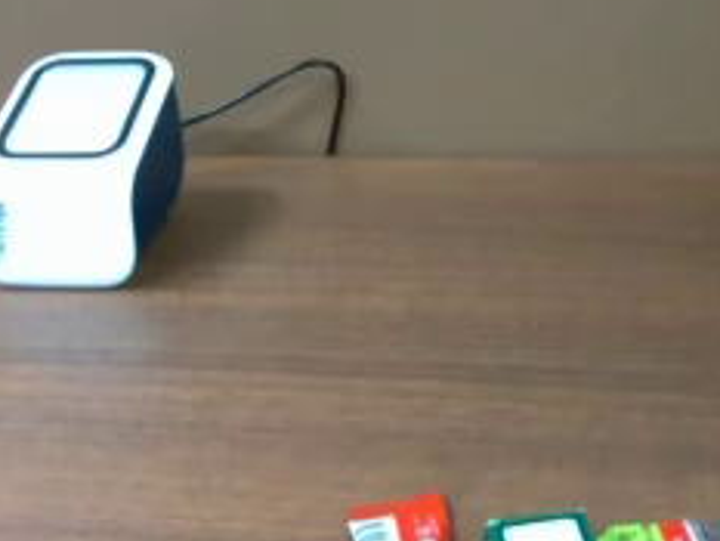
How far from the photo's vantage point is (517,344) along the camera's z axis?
0.447 meters

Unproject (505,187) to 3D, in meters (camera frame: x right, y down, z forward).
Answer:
(0.086, -0.050, 0.585)

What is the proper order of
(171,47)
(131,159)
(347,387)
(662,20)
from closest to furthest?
(347,387) → (131,159) → (662,20) → (171,47)

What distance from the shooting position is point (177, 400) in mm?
435

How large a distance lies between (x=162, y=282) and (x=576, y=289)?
0.686ft

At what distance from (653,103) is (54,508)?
409 millimetres

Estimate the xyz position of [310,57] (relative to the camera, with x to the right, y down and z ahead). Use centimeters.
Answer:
(-3.0, -13.3, 61.9)

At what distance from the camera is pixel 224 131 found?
2.148ft

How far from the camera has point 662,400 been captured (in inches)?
15.98

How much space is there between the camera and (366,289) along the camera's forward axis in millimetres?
500

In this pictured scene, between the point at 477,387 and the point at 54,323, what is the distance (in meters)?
0.210

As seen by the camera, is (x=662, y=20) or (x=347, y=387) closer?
(x=347, y=387)

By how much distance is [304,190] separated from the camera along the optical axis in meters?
0.601

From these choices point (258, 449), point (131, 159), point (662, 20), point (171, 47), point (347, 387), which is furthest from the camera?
point (171, 47)

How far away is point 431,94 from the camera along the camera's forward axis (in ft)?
2.031

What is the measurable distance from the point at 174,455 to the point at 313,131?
293 mm

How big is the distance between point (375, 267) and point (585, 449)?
0.169 m

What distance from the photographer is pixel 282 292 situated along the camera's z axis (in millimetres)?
503

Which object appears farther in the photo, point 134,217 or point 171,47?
point 171,47

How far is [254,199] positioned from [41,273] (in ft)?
0.434

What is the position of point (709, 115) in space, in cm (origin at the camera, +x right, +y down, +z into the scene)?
(21.5, -9.5, 59.8)

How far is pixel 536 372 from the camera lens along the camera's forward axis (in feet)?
1.410

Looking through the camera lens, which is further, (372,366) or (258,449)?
(372,366)
